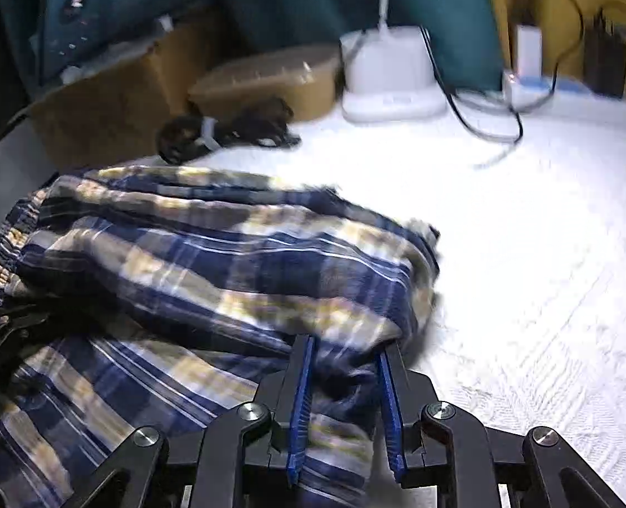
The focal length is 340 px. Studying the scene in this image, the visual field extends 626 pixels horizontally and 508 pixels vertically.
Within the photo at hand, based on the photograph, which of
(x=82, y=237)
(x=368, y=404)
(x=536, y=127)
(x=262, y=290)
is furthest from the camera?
(x=536, y=127)

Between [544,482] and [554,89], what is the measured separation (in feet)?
1.116

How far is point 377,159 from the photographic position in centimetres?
25.0

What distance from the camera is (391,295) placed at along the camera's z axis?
0.118 metres

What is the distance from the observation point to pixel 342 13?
12.06 inches

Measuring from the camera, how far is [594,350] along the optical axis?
112mm

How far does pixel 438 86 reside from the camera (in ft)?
1.015

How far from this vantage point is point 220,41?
372mm

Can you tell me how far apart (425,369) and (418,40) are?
29.6cm

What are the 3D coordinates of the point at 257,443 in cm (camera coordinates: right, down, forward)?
(-1.4, 4.4, 7.0)

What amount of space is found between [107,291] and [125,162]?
0.996 ft

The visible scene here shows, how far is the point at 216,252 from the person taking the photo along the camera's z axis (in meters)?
0.141

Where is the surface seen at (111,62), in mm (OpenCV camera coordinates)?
(-209, -191, 261)

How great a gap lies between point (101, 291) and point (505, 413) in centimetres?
19.3

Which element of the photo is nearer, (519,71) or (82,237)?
(82,237)

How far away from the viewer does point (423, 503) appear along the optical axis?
0.318 ft

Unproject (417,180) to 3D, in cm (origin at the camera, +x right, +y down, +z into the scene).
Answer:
(7.1, -5.1, 22.2)

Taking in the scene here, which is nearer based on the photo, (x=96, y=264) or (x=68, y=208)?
(x=96, y=264)

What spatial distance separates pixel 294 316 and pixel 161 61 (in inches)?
12.09

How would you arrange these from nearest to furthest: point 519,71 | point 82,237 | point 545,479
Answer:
point 545,479, point 82,237, point 519,71

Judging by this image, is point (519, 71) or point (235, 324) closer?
point (235, 324)

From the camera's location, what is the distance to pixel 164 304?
5.23 inches

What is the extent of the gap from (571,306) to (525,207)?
2.97 inches
